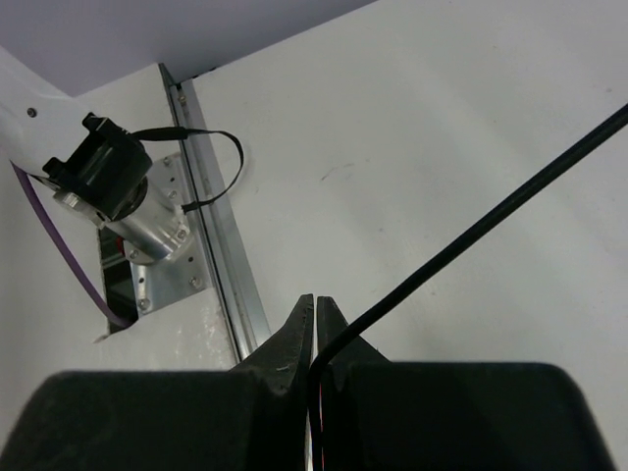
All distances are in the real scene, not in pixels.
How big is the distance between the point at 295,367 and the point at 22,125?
0.993 ft

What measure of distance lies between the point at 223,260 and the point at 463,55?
39.6cm

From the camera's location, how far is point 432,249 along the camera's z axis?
391mm

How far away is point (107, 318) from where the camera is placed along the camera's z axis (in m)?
0.420

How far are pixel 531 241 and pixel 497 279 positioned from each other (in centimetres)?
5.3

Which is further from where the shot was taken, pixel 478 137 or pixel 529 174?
pixel 478 137

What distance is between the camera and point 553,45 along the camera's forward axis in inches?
18.60

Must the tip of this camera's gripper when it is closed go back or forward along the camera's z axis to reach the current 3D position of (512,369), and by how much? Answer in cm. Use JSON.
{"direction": "back", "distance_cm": 11.5}

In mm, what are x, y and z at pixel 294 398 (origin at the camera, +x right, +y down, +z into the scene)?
(-3, 18, 43)

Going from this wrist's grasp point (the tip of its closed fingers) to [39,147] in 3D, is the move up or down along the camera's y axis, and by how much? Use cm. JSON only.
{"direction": "up", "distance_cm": 9.1}

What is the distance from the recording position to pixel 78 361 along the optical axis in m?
0.404

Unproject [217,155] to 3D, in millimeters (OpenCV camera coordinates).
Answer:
(-131, -107, 497)

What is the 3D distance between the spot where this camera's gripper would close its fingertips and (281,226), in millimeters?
291

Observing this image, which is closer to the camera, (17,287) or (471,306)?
(471,306)

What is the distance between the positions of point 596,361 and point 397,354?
0.165 meters

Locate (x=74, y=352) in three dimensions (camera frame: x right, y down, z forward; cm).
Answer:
(-26.2, 12.3, 40.9)

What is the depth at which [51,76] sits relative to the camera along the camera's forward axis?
0.547 m

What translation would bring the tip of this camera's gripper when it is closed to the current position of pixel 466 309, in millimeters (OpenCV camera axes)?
(140, 43, 211)

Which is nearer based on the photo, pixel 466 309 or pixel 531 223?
pixel 466 309

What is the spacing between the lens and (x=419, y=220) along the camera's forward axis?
0.407 m

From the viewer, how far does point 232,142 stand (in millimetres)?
501

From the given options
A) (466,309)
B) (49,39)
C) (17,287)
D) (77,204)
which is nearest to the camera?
(77,204)

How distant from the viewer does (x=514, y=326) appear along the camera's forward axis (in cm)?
34.5

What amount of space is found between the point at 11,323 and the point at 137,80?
0.370 meters

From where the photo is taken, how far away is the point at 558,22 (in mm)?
487

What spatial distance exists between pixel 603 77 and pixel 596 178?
0.141 meters

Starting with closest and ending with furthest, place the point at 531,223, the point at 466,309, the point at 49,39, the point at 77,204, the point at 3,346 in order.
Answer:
1. the point at 77,204
2. the point at 466,309
3. the point at 531,223
4. the point at 3,346
5. the point at 49,39
